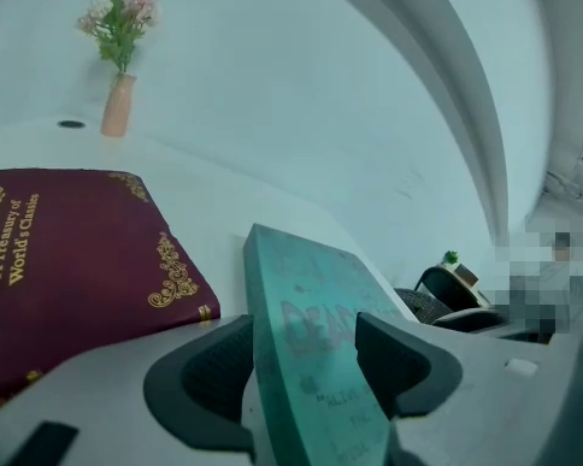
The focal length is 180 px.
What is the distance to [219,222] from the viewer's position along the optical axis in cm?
25.8

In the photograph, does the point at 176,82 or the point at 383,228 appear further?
the point at 383,228

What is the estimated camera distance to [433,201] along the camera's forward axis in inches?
30.19

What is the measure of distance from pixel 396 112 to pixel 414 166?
0.25 m

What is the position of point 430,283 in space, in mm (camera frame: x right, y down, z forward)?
(815, 315, 889)

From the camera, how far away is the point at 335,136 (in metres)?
0.49

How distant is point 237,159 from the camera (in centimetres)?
46.2

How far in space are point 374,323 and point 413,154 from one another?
745 mm

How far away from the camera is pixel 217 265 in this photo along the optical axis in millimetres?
194

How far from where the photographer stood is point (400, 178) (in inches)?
24.96

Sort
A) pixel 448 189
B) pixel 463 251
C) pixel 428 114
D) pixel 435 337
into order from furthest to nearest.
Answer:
pixel 463 251
pixel 448 189
pixel 428 114
pixel 435 337

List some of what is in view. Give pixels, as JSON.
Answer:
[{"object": "book", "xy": [288, 276]}]

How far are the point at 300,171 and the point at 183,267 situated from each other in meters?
0.48

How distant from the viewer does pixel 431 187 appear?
0.71 metres

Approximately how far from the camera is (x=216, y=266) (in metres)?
0.19

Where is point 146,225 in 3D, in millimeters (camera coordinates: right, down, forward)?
(-97, -4, 106)

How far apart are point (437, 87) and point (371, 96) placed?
0.34m

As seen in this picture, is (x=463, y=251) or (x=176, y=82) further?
(x=463, y=251)
